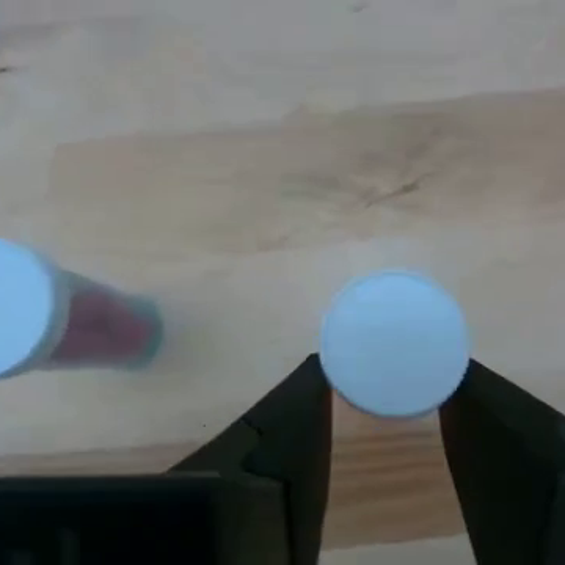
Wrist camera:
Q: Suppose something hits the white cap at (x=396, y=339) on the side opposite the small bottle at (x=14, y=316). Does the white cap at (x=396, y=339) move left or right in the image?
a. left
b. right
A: a
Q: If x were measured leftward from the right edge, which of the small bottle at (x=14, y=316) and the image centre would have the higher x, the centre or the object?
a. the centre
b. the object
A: b
